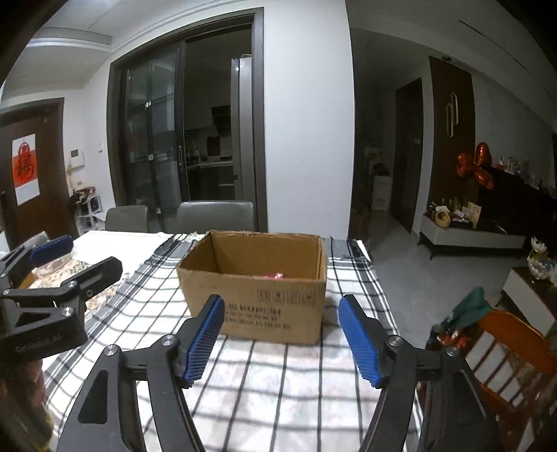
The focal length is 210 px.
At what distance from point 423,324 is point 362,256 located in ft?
3.500

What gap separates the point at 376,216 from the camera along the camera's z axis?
10.198 ft

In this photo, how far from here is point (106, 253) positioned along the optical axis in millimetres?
664

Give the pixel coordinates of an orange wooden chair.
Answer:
(512, 351)

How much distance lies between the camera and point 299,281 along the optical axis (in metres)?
0.282

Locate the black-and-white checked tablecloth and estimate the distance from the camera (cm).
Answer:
[264, 389], 27.1 cm

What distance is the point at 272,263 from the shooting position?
0.447 m

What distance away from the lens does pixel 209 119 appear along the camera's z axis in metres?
3.187

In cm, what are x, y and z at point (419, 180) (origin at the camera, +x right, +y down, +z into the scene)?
(173.1, -74.1, 222.2)

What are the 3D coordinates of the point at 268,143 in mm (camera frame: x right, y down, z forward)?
(-88, -641, 1335)

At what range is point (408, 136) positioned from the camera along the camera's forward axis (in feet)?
7.876

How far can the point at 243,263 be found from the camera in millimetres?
457

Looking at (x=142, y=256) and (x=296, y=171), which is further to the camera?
(x=296, y=171)

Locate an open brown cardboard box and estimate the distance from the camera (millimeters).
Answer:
(272,313), 316 millimeters

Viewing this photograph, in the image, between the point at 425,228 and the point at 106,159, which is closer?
the point at 106,159

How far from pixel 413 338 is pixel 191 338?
1.467 metres

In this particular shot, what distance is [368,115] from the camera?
9.798 feet

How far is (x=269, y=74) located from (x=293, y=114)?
349 mm

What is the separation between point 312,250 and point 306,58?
136.1cm

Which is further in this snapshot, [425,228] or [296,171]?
[425,228]
